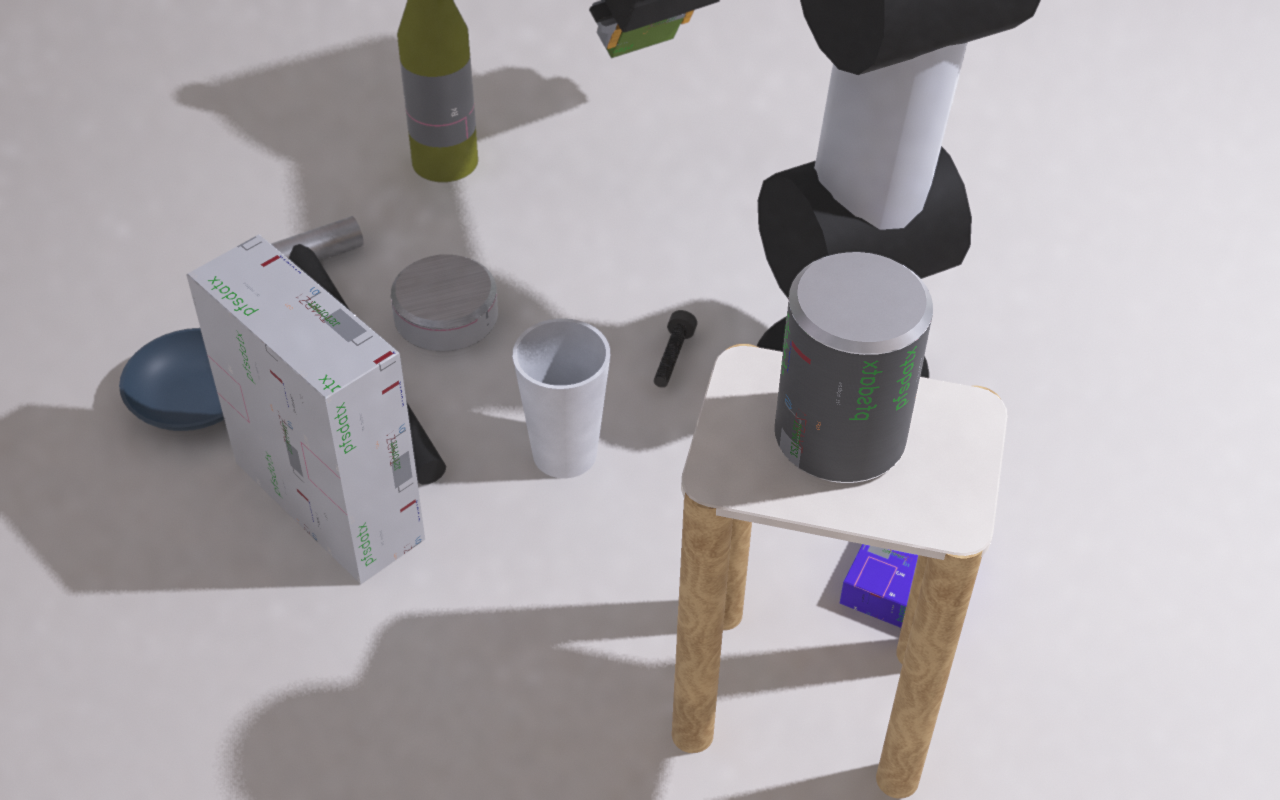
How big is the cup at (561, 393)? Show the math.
Physical span: about 12.1 cm
Edge pixels: (561, 319), (561, 477)
Span in pixels = 477 - 319 = 158 px
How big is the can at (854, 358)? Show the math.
Physical span: about 12.6 cm
Edge pixels: (841, 482), (866, 253)
Span in pixels = sqrt((866 - 841)^2 + (482 - 253)^2) = 230 px
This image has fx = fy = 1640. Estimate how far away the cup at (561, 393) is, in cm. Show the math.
Depth = focal length * physical span / span in pixels = 1640 * 12.1 / 158 = 125.6 cm
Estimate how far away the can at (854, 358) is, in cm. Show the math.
Depth = focal length * physical span / span in pixels = 1640 * 12.6 / 230 = 89.8 cm
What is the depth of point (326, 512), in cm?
113.7
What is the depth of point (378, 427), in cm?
107.6
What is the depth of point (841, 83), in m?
1.040
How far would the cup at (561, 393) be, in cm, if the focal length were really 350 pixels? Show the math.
Depth = focal length * physical span / span in pixels = 350 * 12.1 / 158 = 26.8 cm
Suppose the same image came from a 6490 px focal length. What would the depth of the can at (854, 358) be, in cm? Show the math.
Depth = focal length * physical span / span in pixels = 6490 * 12.6 / 230 = 355.5 cm
